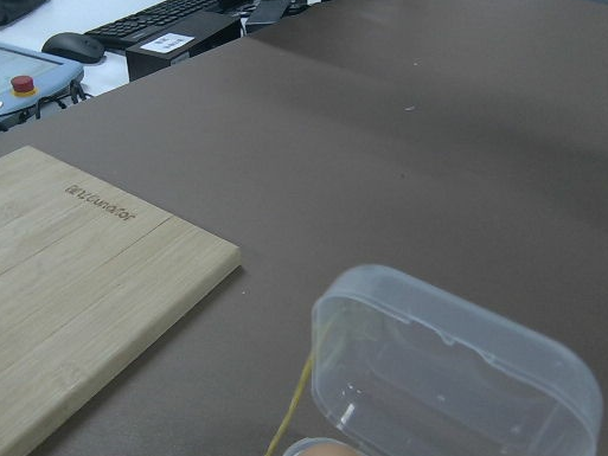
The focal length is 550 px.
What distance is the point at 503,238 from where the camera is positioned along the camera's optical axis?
45.0cm

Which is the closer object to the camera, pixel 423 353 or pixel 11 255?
pixel 423 353

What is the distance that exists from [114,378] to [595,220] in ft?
1.32

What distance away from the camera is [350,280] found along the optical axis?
203 mm

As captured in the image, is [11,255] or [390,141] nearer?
[11,255]

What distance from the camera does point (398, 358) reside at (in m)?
0.23

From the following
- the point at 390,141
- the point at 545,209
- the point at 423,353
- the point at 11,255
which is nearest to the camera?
the point at 423,353

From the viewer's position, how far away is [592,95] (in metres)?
0.69

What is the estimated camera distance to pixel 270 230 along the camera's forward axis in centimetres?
43.8

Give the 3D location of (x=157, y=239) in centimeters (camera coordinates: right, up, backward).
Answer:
(-10.6, -0.9, -39.3)

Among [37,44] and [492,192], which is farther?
[37,44]

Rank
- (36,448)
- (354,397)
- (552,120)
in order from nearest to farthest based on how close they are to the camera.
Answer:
(354,397), (36,448), (552,120)

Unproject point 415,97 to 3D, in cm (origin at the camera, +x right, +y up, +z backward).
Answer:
(13.1, 15.3, -65.0)

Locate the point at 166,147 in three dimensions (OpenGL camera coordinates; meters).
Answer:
(-0.133, 0.078, -0.528)

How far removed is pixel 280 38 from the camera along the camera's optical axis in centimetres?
78.6

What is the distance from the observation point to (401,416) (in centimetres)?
24.9

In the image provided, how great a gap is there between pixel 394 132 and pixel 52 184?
0.34 m

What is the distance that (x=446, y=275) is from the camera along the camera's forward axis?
0.41m

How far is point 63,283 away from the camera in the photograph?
35.3cm

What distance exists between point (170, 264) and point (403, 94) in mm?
398

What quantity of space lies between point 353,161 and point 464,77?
0.886 ft

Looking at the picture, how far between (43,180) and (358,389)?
0.32 meters

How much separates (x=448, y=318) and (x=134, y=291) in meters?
0.23
